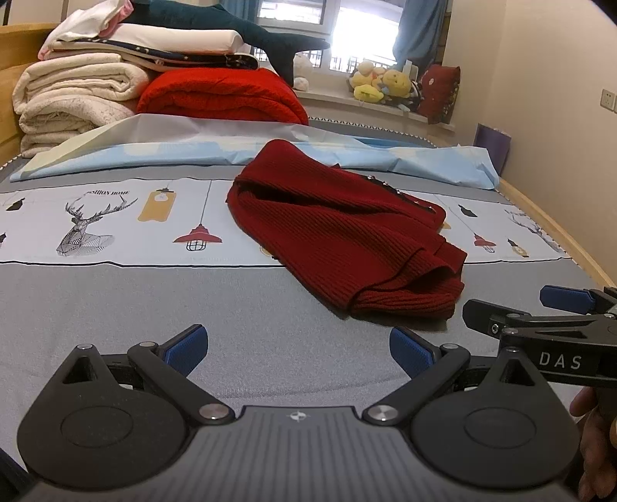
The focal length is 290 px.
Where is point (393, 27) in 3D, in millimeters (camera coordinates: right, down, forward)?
(741, -1817, 1640)

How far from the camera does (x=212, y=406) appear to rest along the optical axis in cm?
6.2

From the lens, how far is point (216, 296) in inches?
14.17

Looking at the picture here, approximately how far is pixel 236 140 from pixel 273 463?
878 mm

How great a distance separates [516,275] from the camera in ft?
1.598

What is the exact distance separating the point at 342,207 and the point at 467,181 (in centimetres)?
68.0

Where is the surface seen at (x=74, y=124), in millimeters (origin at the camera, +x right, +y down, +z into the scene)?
(-749, -448, 667)

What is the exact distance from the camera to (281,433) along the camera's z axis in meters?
0.054

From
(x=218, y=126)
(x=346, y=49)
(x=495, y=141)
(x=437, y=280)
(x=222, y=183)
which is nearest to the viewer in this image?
(x=437, y=280)

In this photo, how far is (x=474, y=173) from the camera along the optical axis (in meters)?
0.917

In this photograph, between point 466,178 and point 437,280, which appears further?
point 466,178

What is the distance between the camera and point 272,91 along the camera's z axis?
77.2 cm

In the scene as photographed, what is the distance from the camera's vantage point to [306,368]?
0.299 meters

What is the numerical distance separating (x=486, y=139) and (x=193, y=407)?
1.646 metres

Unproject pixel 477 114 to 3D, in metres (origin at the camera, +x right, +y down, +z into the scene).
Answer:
(1.040, -0.841, 1.296)

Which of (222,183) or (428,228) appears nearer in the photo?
(428,228)

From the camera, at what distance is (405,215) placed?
50.3 cm

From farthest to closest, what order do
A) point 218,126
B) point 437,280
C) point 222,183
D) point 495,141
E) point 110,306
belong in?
point 495,141
point 218,126
point 222,183
point 437,280
point 110,306

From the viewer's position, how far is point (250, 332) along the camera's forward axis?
0.326m

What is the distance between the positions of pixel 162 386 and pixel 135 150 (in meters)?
0.827

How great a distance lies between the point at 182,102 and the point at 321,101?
2.526 ft

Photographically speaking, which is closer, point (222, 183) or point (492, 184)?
point (222, 183)

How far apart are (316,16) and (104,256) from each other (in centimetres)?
223.9
